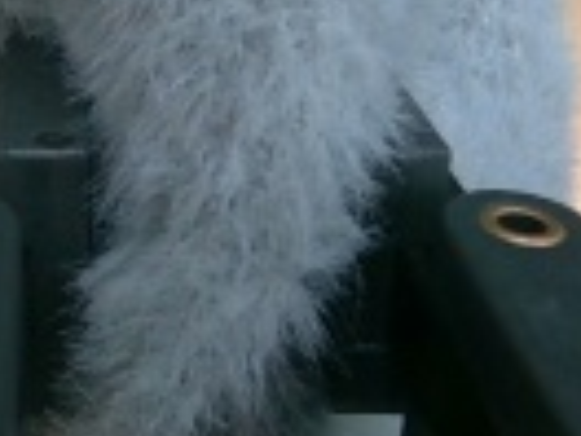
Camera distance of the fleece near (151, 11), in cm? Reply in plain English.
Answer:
The camera is separated from the fleece near (151, 11) by 8.2 cm.
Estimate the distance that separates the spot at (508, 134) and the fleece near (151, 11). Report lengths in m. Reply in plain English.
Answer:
The distance separating the spot at (508, 134) and the fleece near (151, 11) is roughly 0.049 m.
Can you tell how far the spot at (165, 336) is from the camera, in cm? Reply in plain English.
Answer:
The spot at (165, 336) has a depth from the camera of 8.3 cm.
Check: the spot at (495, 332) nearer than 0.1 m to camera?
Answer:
yes
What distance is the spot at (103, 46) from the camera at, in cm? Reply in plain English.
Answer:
The spot at (103, 46) is at a depth of 8.5 cm.
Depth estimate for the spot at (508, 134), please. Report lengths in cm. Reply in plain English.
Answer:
The camera sees the spot at (508, 134) at a depth of 11.3 cm.
